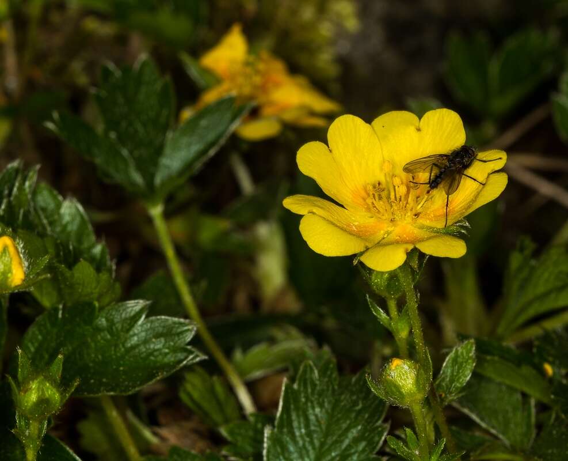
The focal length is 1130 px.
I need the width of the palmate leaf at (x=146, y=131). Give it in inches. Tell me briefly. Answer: 0.8 inches wide.
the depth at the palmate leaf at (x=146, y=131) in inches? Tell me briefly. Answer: I'd estimate 5.1 inches.
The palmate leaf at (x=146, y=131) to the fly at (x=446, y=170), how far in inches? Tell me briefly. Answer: Roughly 1.5 inches.
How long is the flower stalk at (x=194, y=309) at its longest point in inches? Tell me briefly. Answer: 1.0 inches or so.
